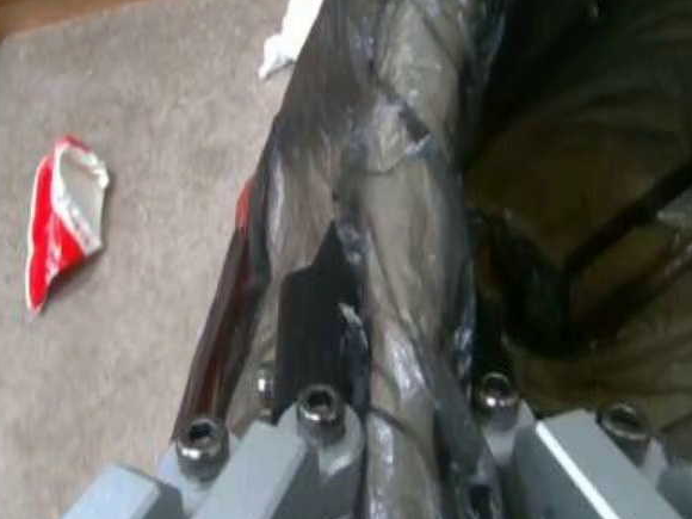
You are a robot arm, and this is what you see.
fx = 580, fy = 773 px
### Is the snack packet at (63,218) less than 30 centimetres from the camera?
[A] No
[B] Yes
[A] No

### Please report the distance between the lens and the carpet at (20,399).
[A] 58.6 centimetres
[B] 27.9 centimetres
[A] 58.6 centimetres

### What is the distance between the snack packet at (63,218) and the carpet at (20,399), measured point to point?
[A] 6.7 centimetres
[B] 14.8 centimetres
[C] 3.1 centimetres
[B] 14.8 centimetres

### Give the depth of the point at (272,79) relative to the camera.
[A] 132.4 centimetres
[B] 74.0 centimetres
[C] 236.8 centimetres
[B] 74.0 centimetres

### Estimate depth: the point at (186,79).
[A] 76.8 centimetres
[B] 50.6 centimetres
[A] 76.8 centimetres

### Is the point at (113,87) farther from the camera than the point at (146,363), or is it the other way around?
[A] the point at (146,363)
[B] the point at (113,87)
[B] the point at (113,87)

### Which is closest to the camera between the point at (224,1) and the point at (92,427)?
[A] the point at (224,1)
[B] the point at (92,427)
[B] the point at (92,427)

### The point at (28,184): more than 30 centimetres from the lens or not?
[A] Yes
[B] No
[A] Yes

